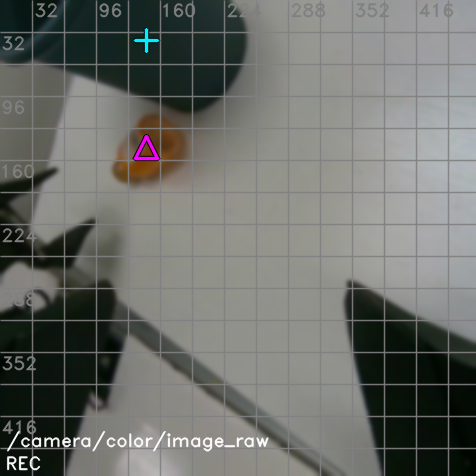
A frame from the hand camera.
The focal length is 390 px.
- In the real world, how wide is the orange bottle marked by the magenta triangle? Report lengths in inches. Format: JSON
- {"answer_in": 2.5}
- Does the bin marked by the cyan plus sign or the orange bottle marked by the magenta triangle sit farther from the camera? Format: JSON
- {"answer": "orange bottle"}
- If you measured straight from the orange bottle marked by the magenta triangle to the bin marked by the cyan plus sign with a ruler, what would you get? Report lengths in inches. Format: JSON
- {"answer_in": 5.7}
